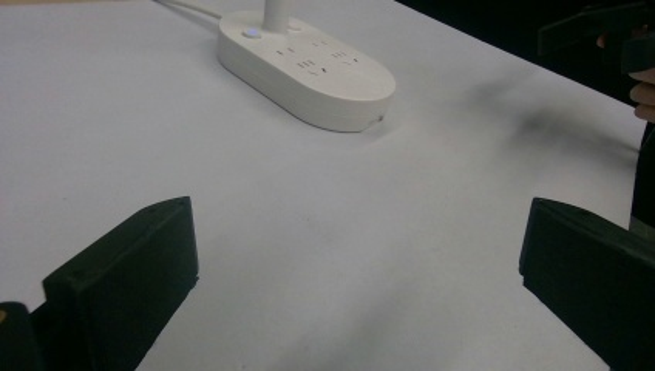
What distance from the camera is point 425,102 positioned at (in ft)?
1.119

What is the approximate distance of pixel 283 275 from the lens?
17.0cm

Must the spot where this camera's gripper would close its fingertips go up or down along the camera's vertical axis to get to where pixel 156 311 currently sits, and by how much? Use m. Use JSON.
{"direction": "down", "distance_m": 0.019}

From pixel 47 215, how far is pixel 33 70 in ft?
0.480

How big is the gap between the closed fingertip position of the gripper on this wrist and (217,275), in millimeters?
88

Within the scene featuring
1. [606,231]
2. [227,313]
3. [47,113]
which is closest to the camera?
[606,231]

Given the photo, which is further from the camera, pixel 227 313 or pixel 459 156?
pixel 459 156

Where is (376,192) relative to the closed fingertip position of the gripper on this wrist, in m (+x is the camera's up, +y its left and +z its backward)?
(0.003, -0.023, -0.116)

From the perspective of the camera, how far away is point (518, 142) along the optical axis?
1.066 ft

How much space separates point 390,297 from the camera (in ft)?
0.572

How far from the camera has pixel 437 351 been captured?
6.28 inches

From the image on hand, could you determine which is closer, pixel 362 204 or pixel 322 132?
pixel 362 204

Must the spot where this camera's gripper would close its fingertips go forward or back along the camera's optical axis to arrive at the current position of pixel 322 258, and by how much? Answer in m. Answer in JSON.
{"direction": "forward", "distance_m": 0.068}

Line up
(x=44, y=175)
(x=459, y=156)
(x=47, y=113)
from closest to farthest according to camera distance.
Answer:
(x=44, y=175), (x=47, y=113), (x=459, y=156)

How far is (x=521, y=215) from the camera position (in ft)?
0.808

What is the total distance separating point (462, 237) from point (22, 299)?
226 millimetres

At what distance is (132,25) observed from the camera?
1.057 feet

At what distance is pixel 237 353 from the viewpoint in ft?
0.459

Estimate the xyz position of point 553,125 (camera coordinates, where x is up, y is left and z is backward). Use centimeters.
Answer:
(6.7, -25.2, -37.1)

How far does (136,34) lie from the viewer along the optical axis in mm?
311

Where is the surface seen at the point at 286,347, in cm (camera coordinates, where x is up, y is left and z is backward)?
(-7.0, 1.8, -14.6)

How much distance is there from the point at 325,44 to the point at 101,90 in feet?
0.618

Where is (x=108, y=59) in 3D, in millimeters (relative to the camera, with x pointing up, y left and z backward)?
(104, 179, -273)

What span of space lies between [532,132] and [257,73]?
0.934ft

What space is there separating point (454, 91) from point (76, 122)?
1.157 ft

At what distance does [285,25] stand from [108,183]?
0.660 ft
